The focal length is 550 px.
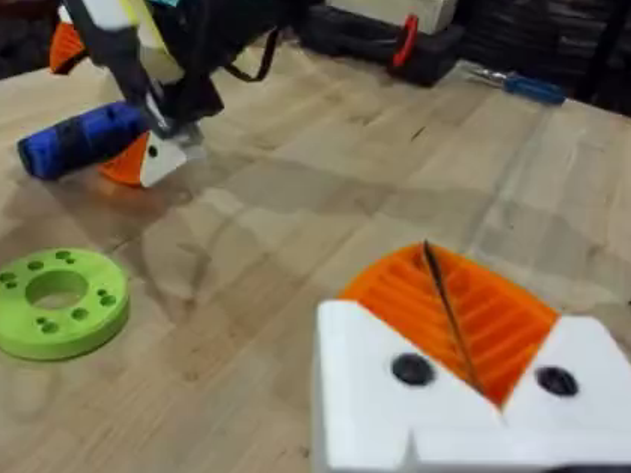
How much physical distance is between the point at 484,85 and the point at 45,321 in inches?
31.14

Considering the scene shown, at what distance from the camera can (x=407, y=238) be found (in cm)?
51.5

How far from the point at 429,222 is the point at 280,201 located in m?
0.15

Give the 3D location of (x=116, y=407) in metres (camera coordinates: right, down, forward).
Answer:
(-0.118, 0.101, 0.321)

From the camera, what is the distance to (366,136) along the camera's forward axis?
2.218ft

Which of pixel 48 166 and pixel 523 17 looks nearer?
pixel 48 166

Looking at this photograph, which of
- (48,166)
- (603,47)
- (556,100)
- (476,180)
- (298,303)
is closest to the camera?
(298,303)

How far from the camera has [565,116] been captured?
85.7 cm

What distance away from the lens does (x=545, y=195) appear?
2.081ft

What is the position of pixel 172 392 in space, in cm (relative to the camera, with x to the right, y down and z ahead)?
(-8.9, 9.7, 33.7)

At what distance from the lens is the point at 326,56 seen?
0.89 meters

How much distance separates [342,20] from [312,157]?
36.0 centimetres

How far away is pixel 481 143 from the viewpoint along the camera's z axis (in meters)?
0.72

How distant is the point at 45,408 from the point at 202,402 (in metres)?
0.09

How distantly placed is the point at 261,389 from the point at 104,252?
0.17 meters

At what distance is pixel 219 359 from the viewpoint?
36.3cm

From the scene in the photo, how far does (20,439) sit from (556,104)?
876 millimetres

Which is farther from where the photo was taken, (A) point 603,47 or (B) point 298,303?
(A) point 603,47

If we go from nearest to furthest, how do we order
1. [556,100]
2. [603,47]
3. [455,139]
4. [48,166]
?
[48,166] → [455,139] → [556,100] → [603,47]

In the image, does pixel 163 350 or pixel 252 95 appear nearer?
pixel 163 350

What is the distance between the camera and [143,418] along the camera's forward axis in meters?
0.32

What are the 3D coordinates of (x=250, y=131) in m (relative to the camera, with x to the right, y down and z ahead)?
(-0.076, -0.122, 0.635)

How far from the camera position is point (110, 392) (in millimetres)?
329
